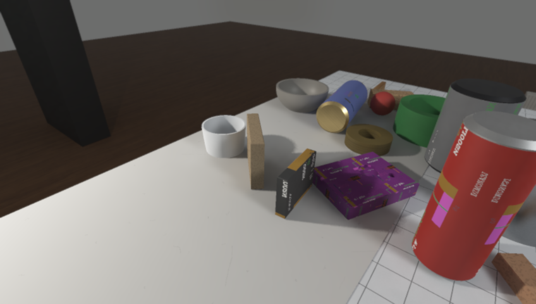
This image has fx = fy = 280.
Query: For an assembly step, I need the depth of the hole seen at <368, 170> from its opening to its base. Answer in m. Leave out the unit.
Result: 0.003
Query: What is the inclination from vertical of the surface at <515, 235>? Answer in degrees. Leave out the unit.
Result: 1
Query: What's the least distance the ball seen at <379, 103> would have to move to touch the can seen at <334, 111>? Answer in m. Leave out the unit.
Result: 0.008
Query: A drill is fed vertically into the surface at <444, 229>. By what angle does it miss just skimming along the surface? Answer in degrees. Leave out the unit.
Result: 0
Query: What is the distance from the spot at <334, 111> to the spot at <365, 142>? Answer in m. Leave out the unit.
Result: 0.072
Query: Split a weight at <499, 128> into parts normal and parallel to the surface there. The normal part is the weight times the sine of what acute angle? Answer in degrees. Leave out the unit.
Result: 90
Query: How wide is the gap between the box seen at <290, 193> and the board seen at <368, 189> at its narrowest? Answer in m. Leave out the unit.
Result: 0.004
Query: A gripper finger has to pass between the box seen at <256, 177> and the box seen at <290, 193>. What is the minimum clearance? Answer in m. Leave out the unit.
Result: 0.033
